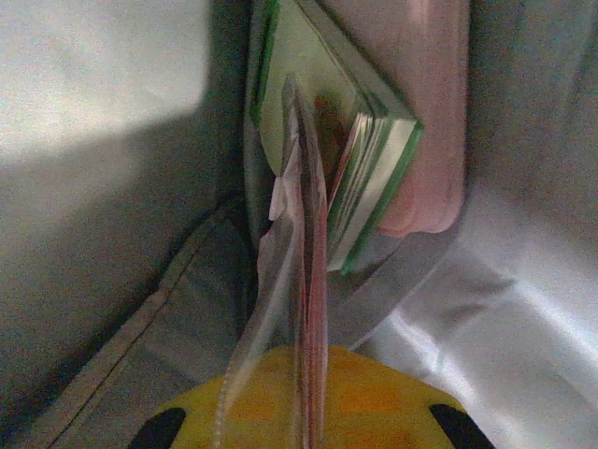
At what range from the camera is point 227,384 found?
7.1 centimetres

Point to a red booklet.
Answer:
(315, 299)

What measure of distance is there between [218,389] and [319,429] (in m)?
0.022

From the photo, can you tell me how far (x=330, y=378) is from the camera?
0.238 feet

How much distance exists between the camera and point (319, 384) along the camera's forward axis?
0.229ft

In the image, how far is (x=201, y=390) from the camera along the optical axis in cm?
6.9

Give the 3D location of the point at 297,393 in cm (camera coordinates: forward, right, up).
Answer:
(6.7, -0.1, -3.1)

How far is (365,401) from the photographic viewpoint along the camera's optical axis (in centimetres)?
6.4

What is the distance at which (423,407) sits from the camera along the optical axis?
6.1 centimetres

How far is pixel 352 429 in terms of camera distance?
57 millimetres

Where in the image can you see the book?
(308, 94)

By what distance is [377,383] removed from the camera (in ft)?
0.232

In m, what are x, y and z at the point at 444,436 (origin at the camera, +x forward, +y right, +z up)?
(0.054, 0.021, -0.032)
